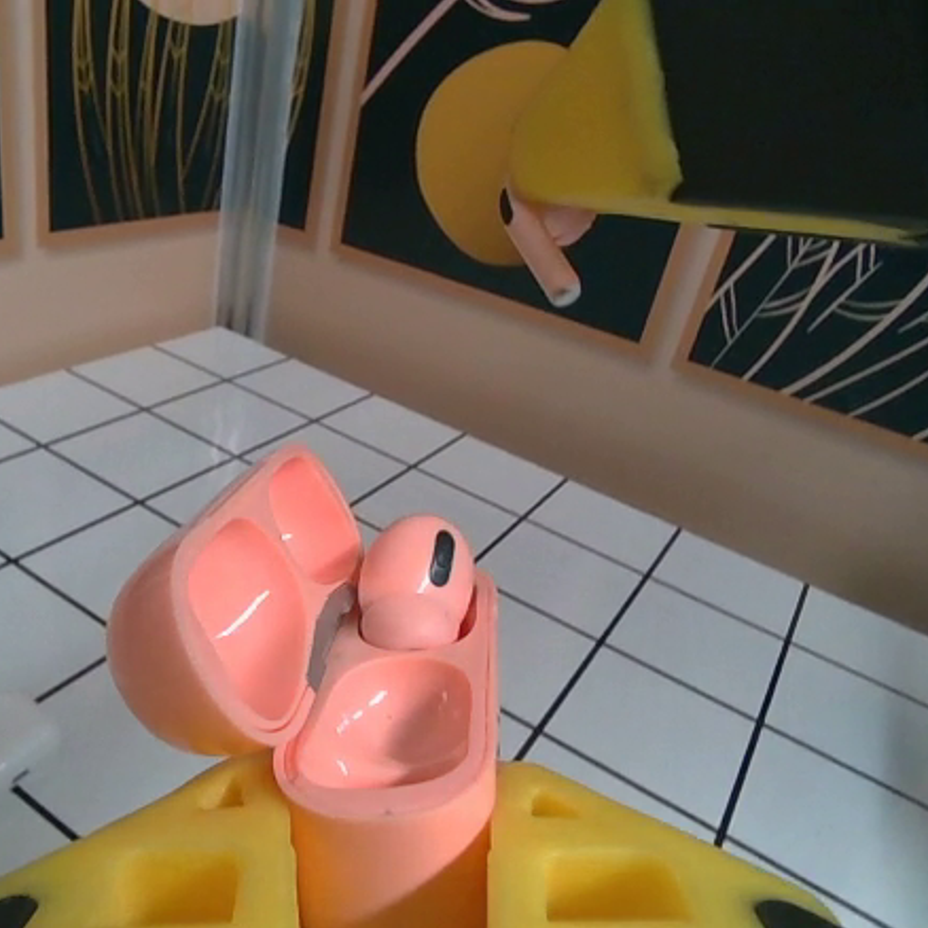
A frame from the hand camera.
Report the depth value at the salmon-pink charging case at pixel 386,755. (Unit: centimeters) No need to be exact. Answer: 9 cm.
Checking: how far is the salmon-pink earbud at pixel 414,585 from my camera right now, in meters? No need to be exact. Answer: Around 0.10 m.
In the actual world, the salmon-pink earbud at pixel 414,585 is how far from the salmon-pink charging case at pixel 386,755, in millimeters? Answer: That's roughly 24 mm.
